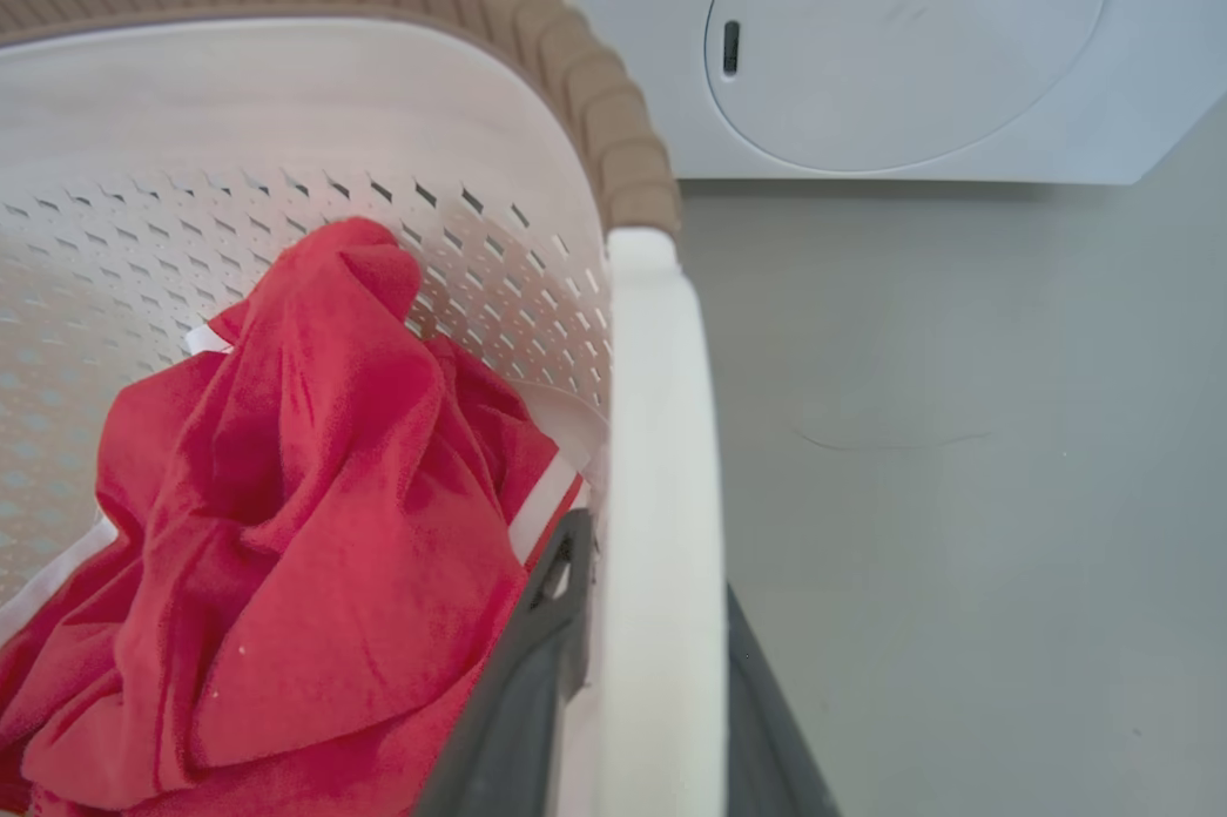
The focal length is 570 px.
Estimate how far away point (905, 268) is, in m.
0.20
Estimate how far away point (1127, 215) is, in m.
0.19
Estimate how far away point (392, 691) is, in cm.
10.5
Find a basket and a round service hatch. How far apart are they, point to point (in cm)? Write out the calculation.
Basket: at (116, 142), depth ≈ 12.3 cm
Round service hatch: at (863, 86), depth ≈ 16.1 cm
Offset across the image ≈ 18.5 cm
Depth offset = 16.1 - 12.3 = 3.8 cm
Straight-line distance = √(offset across the image² + depth offset²) = √(18.5² + 3.8²) = 18.9 cm
